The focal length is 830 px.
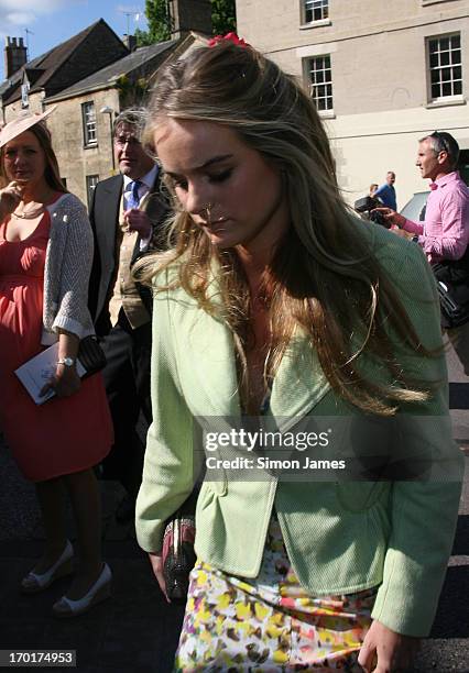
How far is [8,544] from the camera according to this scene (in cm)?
443

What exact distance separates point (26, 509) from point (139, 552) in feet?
3.50

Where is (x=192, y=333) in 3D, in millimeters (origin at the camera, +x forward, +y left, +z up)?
(1832, 94, 6)

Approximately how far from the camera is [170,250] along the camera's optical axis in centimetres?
199

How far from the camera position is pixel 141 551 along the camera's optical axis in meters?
4.25

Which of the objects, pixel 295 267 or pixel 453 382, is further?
pixel 453 382

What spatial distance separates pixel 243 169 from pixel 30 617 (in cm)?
267

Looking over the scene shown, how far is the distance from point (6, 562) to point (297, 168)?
3198mm

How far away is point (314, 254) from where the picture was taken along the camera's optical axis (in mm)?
1656

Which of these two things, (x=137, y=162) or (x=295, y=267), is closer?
(x=295, y=267)

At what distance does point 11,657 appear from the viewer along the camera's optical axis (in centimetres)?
329

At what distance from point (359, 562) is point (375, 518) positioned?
3.7 inches

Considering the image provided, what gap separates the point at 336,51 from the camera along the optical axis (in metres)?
26.7

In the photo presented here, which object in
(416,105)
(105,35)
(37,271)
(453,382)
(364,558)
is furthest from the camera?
(105,35)

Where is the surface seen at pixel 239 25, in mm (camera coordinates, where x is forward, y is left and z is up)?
(29719, -178, 11161)

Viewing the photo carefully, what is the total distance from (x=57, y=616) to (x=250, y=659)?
2198 mm

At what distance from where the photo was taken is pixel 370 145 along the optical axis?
26.0 metres

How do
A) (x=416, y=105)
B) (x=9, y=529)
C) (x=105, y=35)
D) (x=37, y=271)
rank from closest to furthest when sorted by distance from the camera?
(x=37, y=271) → (x=9, y=529) → (x=416, y=105) → (x=105, y=35)

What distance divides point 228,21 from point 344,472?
55.4m

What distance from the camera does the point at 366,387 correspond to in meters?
1.62

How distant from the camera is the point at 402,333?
5.29ft

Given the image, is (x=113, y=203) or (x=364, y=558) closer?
(x=364, y=558)

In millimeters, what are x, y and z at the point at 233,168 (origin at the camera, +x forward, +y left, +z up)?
(1612, 1, 327)
